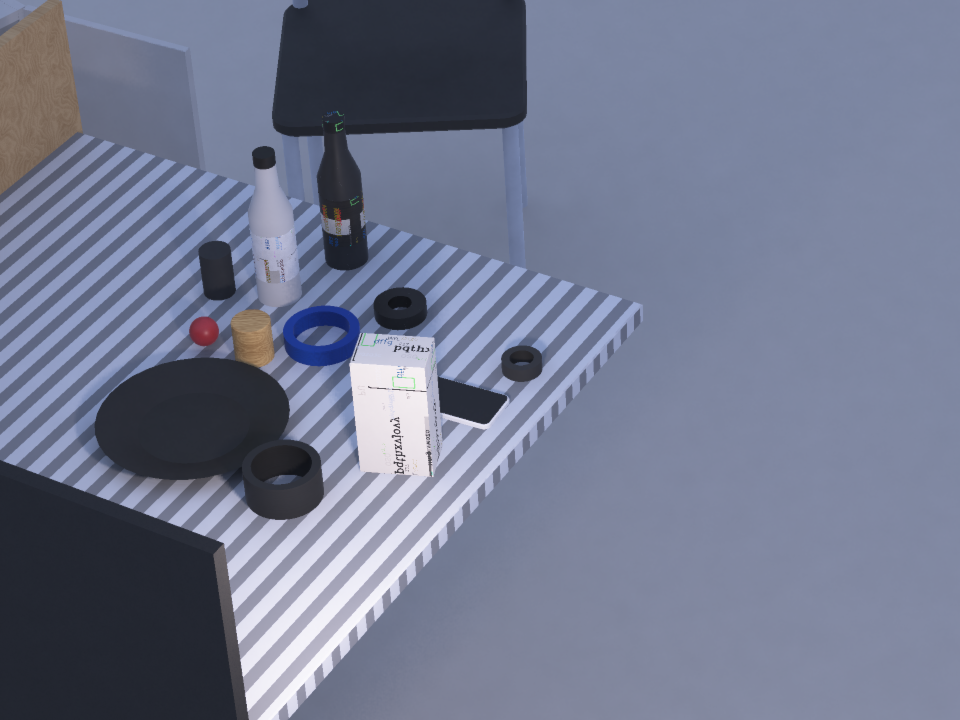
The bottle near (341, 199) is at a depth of 3.97m.
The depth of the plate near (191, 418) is 3.79m.
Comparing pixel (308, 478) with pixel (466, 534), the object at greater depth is pixel (466, 534).
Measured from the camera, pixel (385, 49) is 5.22m away.
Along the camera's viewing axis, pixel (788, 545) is 4.81m out.
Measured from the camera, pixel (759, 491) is 4.92m away.
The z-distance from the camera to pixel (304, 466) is 3.68m.
